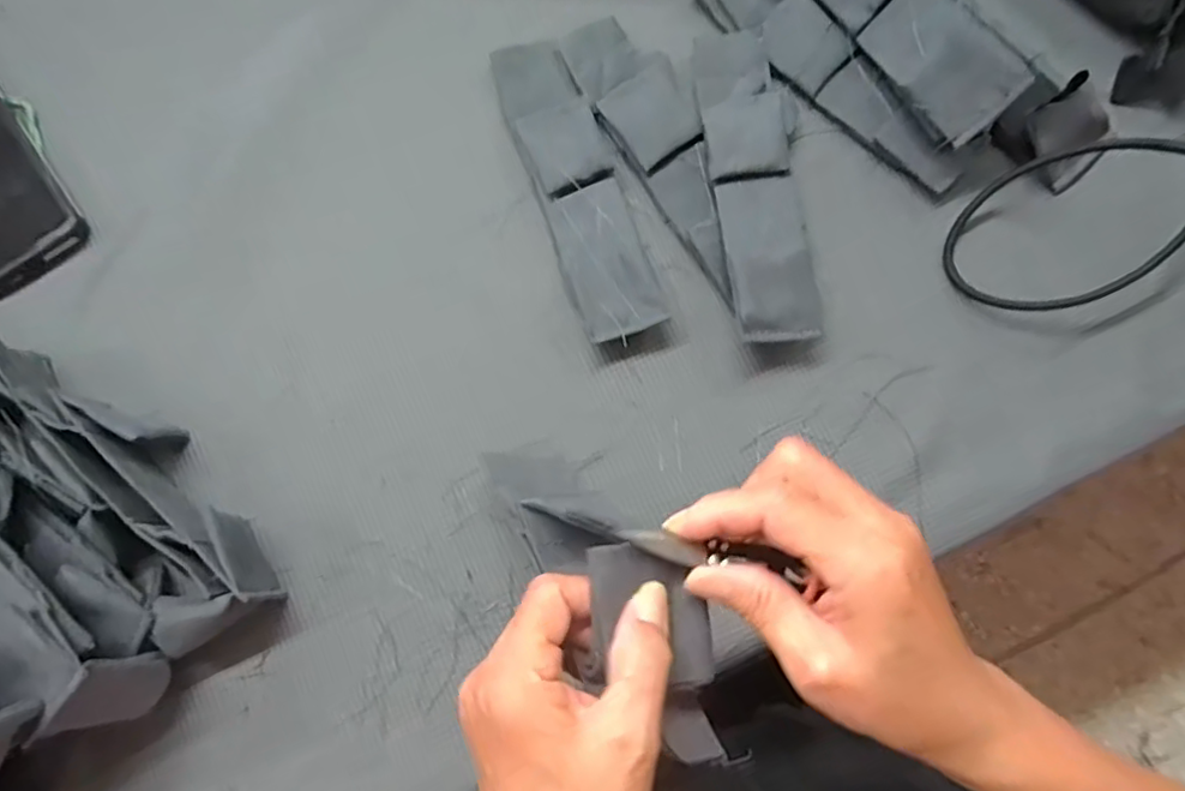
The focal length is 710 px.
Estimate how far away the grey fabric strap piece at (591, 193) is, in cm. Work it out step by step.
Endpoints: (525, 43), (633, 335)
Real size ~ 18.2 cm
Size in the image = sqrt((633 - 525)**2 + (335 - 43)**2) = 311 px
Depth = focal length * real size / size in the image = 710 * 18.2 / 311 = 41.5 cm
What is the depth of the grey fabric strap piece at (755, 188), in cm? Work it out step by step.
Endpoints: (732, 33), (781, 344)
Real size ~ 18.1 cm
Size in the image = sqrt((781 - 732)**2 + (344 - 33)**2) = 315 px
Depth = focal length * real size / size in the image = 710 * 18.1 / 315 = 40.8 cm
